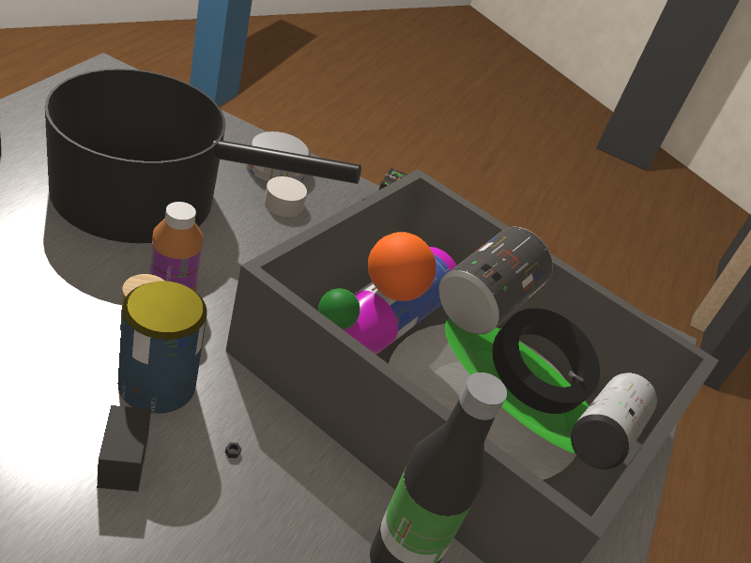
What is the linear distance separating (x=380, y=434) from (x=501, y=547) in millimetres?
146

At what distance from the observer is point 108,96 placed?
40.49 inches

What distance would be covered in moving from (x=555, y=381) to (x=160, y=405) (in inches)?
16.75

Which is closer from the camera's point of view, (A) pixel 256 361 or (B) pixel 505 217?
(A) pixel 256 361

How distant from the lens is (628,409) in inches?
30.48

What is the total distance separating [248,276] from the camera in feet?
2.598

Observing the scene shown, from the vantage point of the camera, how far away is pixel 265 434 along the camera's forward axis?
799 millimetres

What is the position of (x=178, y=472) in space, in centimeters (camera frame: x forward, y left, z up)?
(74.5, 17.7, -17.2)

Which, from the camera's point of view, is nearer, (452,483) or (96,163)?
(452,483)

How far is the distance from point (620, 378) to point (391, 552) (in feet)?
1.012

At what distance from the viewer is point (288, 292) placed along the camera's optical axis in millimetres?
779

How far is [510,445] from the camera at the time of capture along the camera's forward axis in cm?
85.6

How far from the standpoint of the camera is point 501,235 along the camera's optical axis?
34.47 inches

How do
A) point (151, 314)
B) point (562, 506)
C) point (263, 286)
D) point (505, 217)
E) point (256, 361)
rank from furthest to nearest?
point (505, 217), point (256, 361), point (263, 286), point (151, 314), point (562, 506)

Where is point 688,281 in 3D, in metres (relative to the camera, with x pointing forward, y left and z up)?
(2.701, -1.021, 0.002)

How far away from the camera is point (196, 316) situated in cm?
74.1

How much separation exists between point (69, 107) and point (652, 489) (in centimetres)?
79.4
